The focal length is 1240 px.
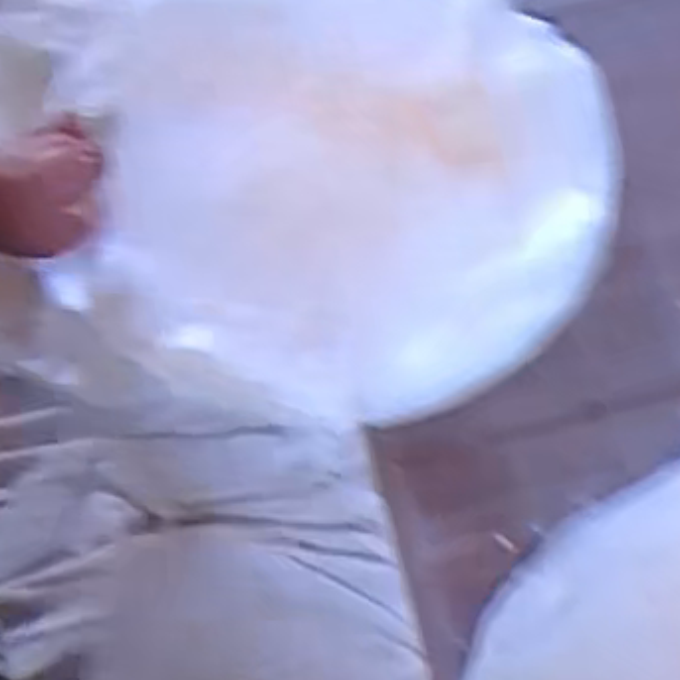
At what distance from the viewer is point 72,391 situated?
32.21 inches

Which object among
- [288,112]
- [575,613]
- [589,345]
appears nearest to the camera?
[575,613]

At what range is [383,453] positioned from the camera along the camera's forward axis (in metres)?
0.755

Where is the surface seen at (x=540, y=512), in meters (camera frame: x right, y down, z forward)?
(0.119, 0.103, 0.734)

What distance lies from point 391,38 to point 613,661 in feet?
1.585

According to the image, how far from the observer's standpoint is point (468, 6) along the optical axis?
0.923 m

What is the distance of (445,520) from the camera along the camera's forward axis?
73.3 centimetres

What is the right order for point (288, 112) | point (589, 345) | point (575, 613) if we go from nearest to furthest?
point (575, 613)
point (589, 345)
point (288, 112)

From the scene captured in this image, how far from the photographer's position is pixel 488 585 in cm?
70.9

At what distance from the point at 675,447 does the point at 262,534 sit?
255 mm

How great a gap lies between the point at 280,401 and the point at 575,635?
222 mm

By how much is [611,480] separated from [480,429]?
0.085m

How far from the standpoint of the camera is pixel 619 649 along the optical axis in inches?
26.77

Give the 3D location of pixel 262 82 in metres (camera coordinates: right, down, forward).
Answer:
(-0.056, -0.188, 0.902)

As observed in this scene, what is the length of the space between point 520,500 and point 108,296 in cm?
29.3

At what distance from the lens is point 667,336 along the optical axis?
778 millimetres

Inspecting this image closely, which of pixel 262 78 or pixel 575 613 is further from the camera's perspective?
pixel 262 78

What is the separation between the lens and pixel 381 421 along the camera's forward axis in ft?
2.489

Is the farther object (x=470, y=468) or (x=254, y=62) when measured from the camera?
(x=254, y=62)

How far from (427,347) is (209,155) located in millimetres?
209

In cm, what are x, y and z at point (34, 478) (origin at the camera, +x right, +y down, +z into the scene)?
(-19.0, 8.6, 79.3)

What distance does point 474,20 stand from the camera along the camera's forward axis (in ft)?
3.002

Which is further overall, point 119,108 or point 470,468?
point 119,108
